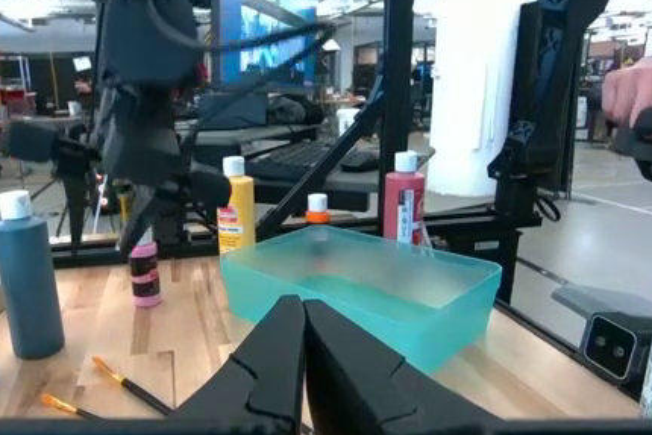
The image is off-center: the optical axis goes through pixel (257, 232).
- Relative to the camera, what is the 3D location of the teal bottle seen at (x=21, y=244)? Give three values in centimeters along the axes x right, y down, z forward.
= (-22.1, 1.2, 45.9)
